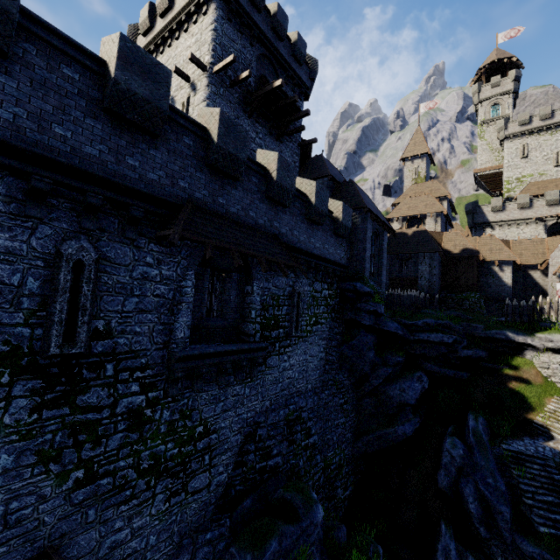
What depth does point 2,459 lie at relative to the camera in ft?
18.6

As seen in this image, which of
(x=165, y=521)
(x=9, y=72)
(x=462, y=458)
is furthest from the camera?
(x=462, y=458)

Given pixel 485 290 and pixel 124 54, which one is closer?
pixel 124 54

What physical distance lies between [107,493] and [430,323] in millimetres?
20828

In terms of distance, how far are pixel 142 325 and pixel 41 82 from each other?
5.86 metres

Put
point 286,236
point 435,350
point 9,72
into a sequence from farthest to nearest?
point 435,350, point 286,236, point 9,72

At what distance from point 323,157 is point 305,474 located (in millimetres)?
22672

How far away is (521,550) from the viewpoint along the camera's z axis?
1207 cm

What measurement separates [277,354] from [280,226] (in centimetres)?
579

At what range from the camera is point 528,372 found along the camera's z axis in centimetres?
2039

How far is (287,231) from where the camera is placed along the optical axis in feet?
41.4

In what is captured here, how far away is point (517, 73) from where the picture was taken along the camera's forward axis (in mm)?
48250

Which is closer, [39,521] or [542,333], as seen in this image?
[39,521]

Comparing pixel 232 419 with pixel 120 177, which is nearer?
pixel 120 177

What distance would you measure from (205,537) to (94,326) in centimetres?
794

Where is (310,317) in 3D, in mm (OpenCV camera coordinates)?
(1614, 1988, 14969)

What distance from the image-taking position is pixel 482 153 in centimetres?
5075

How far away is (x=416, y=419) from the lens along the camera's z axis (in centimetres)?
1772

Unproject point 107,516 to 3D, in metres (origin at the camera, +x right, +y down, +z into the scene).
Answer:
(-4.45, 6.09, 7.21)

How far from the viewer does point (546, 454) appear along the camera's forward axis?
15.2m

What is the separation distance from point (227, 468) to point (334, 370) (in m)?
8.40

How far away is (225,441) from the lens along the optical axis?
1034cm

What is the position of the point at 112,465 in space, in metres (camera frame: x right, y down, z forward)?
(-4.36, 4.82, 7.29)
